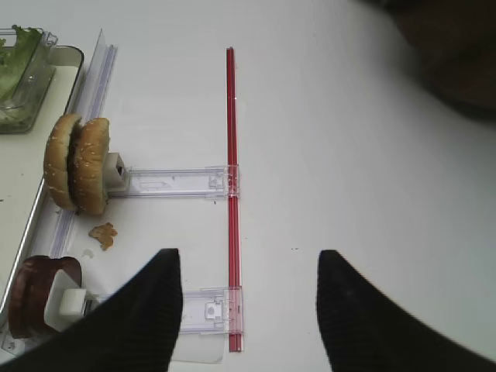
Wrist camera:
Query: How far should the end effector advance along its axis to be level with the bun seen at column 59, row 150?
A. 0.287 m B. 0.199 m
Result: B
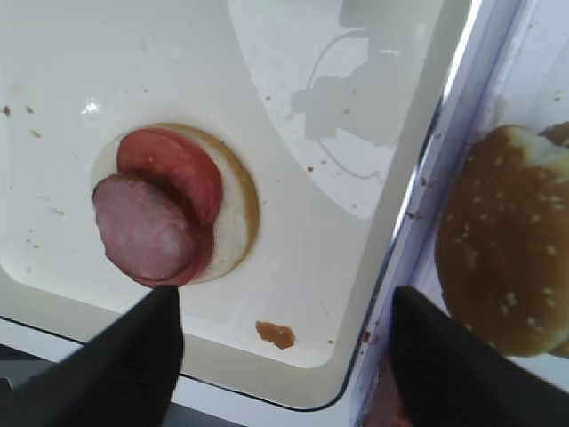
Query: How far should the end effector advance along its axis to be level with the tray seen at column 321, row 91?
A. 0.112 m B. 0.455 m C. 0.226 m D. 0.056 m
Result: A
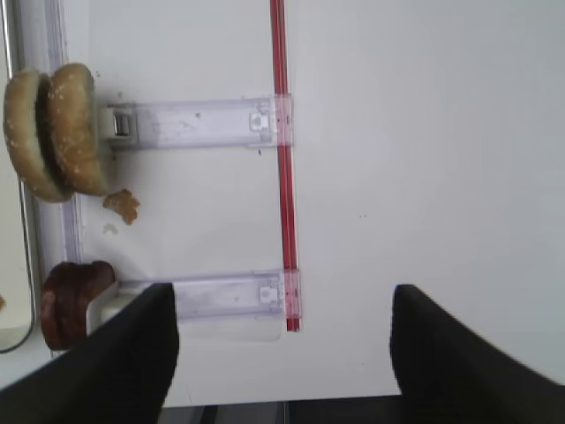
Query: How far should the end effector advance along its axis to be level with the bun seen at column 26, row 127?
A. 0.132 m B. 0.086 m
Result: A
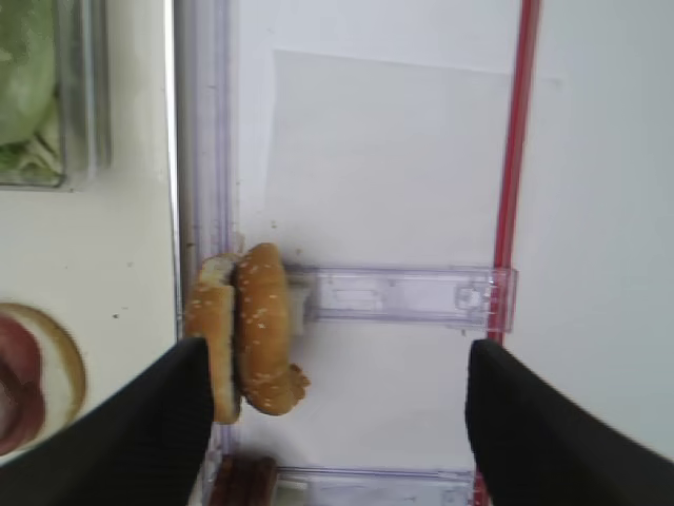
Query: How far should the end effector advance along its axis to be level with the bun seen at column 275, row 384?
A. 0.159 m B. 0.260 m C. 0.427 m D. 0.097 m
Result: D
